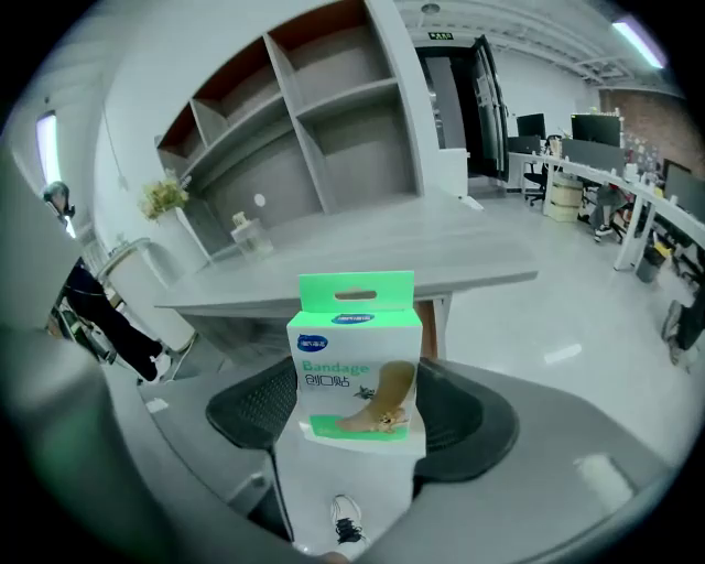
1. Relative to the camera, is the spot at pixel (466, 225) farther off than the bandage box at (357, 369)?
yes
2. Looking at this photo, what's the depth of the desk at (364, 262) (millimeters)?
about 190 millimeters
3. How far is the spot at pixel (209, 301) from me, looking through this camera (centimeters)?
about 23.5 centimeters
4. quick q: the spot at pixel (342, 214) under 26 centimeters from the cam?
no
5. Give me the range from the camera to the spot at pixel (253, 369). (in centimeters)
about 6.5 centimeters
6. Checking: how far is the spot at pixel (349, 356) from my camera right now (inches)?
about 3.1 inches
